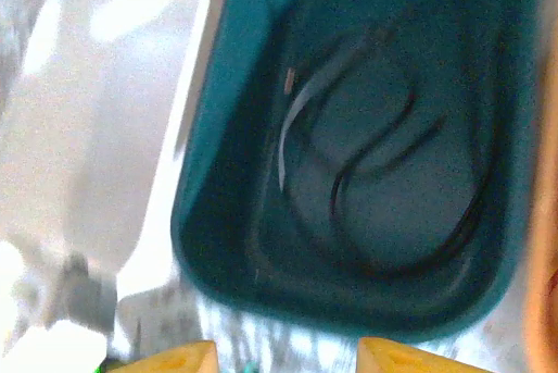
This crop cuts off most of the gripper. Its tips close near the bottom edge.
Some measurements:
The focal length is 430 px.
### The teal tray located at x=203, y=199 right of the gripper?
No.

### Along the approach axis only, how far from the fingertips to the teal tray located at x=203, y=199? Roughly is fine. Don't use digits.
Fifteen centimetres.

